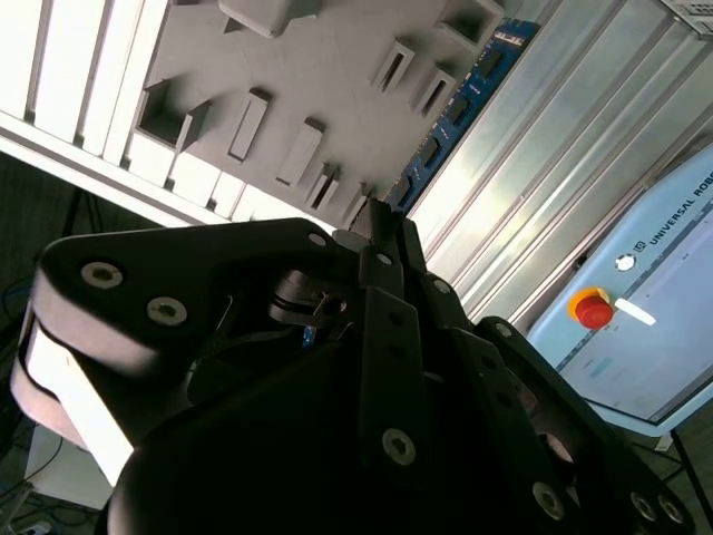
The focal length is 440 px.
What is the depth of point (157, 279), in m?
0.077
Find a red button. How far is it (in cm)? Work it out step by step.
Position in the image: (595, 312)
Edge pixels: (583, 299), (604, 326)
Apparent size = sqrt((604 - 583)^2 + (326 - 299)^2) = 34 px
Actual size: about 2.9 cm
Distance from the camera = focal length * actual size / apparent size = 440 * 2.9 / 34 = 37.5 cm
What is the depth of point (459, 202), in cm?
38.9
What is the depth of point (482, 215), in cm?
39.6
